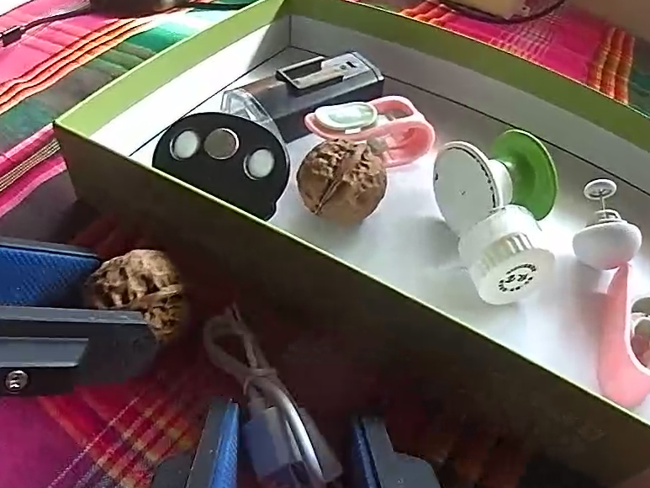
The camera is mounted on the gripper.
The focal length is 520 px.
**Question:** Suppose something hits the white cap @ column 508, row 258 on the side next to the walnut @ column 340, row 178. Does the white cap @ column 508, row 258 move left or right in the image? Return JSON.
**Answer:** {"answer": "right"}

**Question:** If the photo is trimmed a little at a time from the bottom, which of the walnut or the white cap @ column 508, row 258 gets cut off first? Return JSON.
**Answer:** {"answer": "the white cap"}

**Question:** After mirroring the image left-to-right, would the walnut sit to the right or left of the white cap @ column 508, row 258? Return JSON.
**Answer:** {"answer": "right"}

